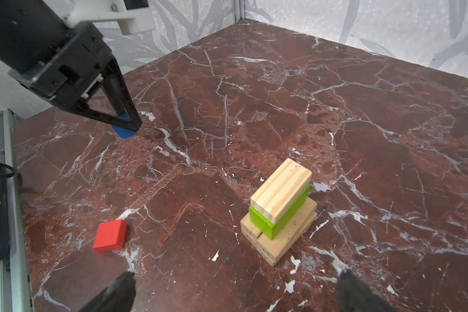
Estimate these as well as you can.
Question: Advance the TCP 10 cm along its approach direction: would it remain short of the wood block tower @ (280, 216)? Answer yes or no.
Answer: no

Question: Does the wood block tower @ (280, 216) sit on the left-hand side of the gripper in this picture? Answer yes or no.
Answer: no

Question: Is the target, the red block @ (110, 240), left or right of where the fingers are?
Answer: left

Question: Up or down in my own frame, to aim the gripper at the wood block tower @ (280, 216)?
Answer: down

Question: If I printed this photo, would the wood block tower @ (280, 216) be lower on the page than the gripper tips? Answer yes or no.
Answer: no

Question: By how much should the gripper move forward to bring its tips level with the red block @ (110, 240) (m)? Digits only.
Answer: 0.119

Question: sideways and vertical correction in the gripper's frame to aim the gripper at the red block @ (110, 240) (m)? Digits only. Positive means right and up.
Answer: -0.145, -0.096

